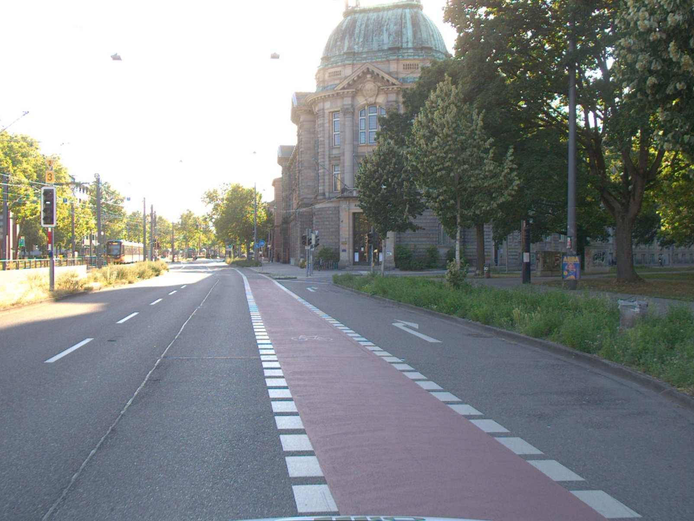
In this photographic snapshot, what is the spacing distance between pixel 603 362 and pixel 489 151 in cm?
1946

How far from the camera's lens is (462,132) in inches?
922

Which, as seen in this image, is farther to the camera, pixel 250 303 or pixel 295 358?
pixel 250 303

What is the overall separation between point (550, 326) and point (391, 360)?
4849 millimetres

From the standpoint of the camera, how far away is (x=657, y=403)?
7.80 meters

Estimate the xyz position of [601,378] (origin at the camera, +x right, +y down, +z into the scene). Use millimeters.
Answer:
(3378, 1490, 9379)

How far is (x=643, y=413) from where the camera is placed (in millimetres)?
7229

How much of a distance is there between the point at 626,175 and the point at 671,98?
20418mm

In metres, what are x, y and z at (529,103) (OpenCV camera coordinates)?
(7.13, -5.85, 27.51)

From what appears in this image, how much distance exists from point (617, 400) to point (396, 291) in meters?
17.0

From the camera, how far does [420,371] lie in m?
9.55

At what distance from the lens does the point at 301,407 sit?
7.01 metres

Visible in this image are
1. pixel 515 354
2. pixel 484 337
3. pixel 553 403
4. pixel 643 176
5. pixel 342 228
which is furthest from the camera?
pixel 342 228

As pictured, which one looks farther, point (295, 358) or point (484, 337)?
point (484, 337)

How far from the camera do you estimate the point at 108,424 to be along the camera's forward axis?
20.3 feet

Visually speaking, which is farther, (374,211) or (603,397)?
(374,211)

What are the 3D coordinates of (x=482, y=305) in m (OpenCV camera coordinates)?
(3.20, 1.00, 16.58)

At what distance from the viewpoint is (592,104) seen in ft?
104

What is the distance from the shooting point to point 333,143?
239 ft

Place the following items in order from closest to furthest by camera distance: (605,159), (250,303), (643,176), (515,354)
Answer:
(515,354)
(250,303)
(643,176)
(605,159)

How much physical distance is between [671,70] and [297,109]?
69863 millimetres

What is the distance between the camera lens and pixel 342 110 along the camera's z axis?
232 feet

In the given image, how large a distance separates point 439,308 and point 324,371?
10.8 metres
